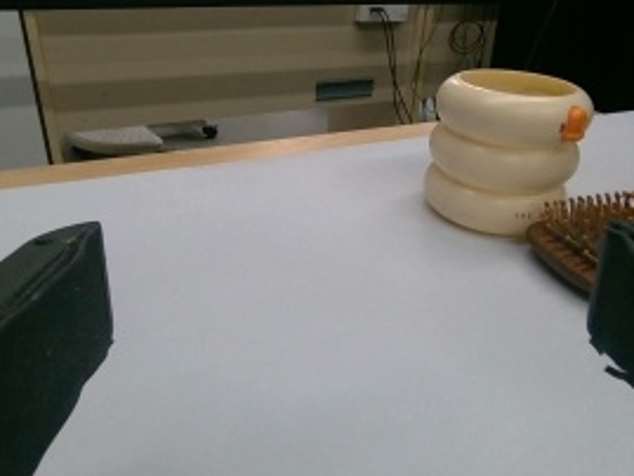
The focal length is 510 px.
The real width of the cup is roughly 0.10 m.
